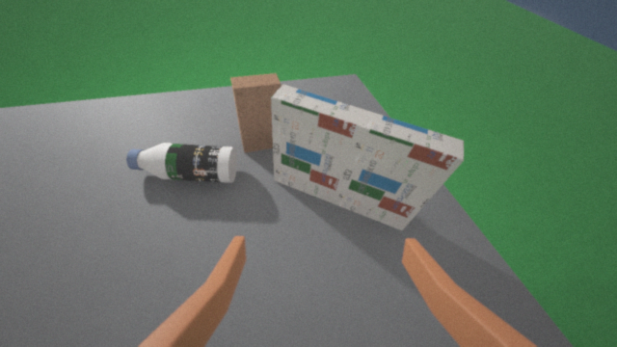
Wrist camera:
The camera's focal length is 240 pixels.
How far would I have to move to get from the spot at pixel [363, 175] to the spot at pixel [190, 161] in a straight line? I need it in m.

0.234 m

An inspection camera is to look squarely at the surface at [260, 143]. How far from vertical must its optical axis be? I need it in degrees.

90 degrees

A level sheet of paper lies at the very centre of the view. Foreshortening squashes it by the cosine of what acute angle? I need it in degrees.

39 degrees

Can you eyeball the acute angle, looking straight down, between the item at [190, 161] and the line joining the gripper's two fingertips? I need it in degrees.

0 degrees

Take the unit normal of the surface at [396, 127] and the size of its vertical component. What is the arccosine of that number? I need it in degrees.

0 degrees

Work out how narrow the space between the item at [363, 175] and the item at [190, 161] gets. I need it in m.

0.061 m

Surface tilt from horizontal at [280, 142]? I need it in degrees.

90 degrees

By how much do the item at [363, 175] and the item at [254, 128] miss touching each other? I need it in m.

0.047 m

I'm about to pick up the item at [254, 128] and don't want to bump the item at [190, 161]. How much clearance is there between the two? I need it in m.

0.024 m

